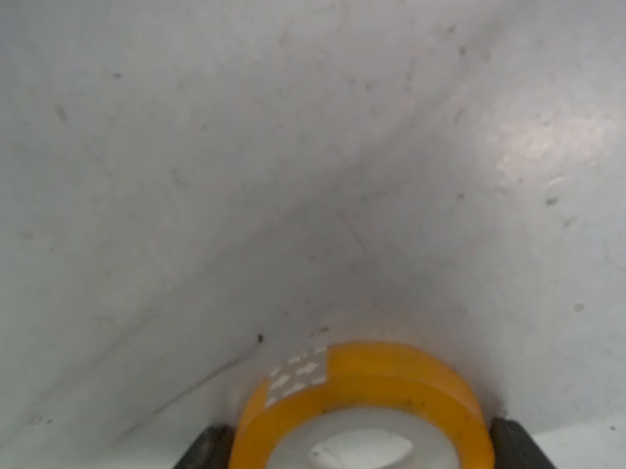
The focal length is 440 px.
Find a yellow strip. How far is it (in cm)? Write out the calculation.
Location: (377, 375)
Edge pixels: (232, 450), (492, 450)
Span in pixels = 492 - 232 = 260 px
Real span ~ 4.8 cm
Depth = focal length * real span / span in pixels = 440 * 4.8 / 260 = 8.1 cm
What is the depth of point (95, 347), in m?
0.080
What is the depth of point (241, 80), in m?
0.061
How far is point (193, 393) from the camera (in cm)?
8.7
